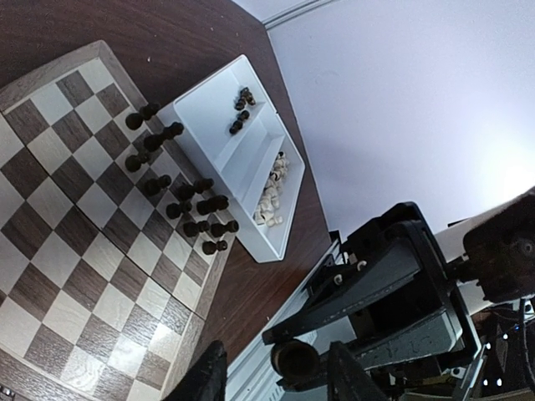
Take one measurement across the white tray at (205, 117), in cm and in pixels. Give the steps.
True span: about 27.5 cm
Edge pixels: (200, 84), (291, 222)
Apparent span = sqrt((291 - 200)^2 + (222 - 84)^2) = 165 px
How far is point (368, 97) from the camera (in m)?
0.737
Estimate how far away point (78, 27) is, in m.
0.215
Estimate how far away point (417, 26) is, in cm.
62.7
